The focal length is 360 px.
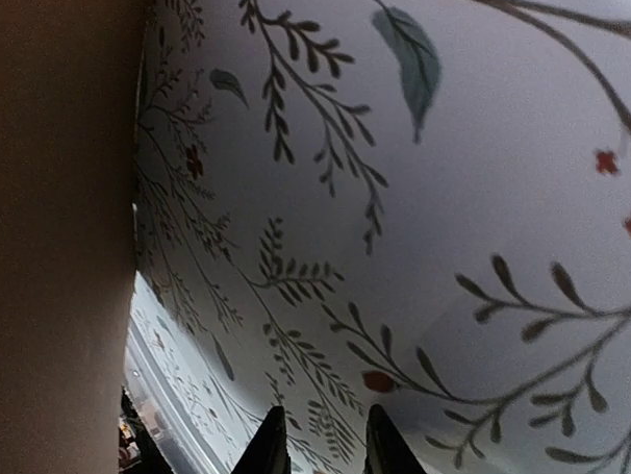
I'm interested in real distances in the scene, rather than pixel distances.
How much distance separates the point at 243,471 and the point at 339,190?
66 mm

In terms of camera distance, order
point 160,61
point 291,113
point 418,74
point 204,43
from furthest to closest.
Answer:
1. point 160,61
2. point 204,43
3. point 291,113
4. point 418,74

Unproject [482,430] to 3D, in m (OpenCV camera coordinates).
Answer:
(0.039, 0.045, 0.068)

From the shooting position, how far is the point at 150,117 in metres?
0.155

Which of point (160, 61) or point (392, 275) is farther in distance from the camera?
point (160, 61)

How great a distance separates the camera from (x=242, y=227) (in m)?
0.116

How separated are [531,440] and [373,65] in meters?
0.088

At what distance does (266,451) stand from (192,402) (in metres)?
0.208

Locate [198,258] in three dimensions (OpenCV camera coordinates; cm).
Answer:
(-5.1, 1.0, 15.0)

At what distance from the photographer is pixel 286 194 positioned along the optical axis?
96 millimetres

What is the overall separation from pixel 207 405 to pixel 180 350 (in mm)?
42

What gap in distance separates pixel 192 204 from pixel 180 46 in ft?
0.214

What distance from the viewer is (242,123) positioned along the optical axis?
0.102 metres

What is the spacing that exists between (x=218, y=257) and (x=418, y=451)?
99 millimetres

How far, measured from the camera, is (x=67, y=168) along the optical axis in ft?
0.352

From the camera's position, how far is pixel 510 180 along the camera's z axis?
53 mm

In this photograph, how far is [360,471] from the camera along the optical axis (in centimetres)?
10.8

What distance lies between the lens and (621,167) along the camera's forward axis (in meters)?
0.039

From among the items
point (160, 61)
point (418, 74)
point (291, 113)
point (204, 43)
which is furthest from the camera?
point (160, 61)

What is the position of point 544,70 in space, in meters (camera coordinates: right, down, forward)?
(0.036, -0.026, 0.044)

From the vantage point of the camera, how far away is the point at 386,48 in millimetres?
63

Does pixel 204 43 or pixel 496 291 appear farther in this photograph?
pixel 204 43
